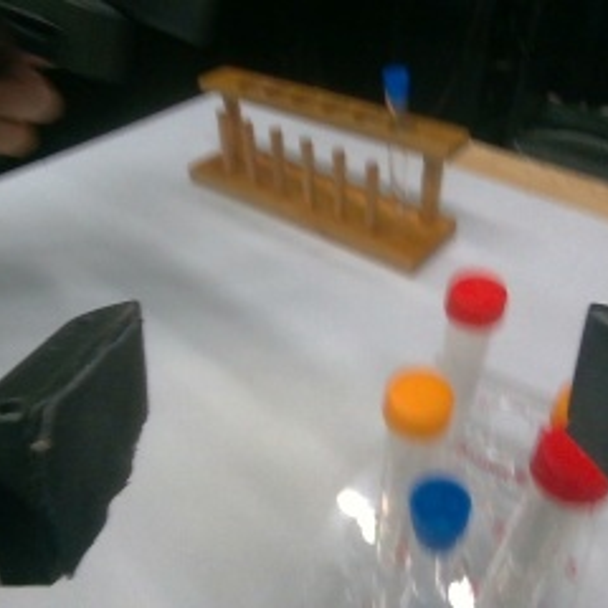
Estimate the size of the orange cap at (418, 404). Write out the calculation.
Actual span: about 2.1 cm
Opposite edges: (418, 368), (418, 437)
Span in the image = 437 - 368 = 69 px
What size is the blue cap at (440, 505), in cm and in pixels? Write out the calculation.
Actual span: about 1.9 cm
Opposite edges: (440, 477), (440, 551)
Span in the image = 551 - 477 = 74 px
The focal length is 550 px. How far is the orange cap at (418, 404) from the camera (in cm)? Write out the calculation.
Distance = focal length * actual span / span in the image = 550 * 2.1 / 69 = 16.7 cm
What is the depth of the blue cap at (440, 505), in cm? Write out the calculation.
Distance = focal length * actual span / span in the image = 550 * 1.9 / 74 = 14.1 cm
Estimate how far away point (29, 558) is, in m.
0.067
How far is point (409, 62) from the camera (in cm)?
155.4
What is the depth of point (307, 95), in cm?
44.5
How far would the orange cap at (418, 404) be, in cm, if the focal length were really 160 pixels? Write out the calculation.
Distance = focal length * actual span / span in the image = 160 * 2.1 / 69 = 4.9 cm
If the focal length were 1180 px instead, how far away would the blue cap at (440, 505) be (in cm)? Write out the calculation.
Distance = focal length * actual span / span in the image = 1180 * 1.9 / 74 = 30.3 cm
